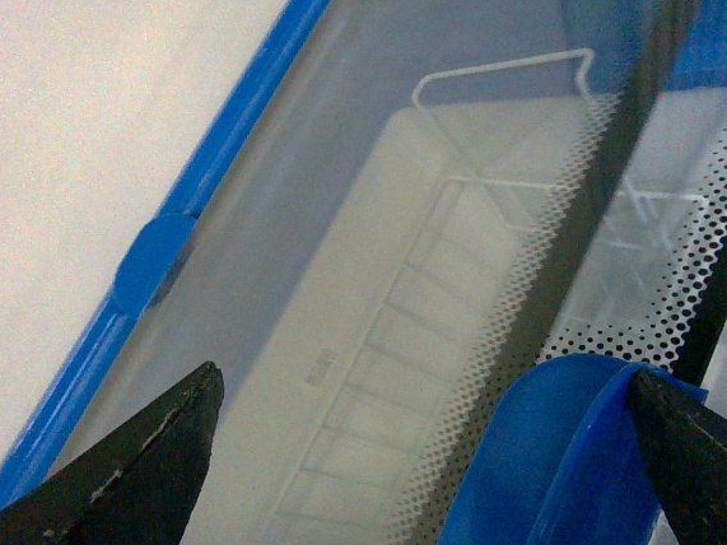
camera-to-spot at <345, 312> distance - 0.439 meters
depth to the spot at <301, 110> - 0.387 meters
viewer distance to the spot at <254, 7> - 0.432 meters
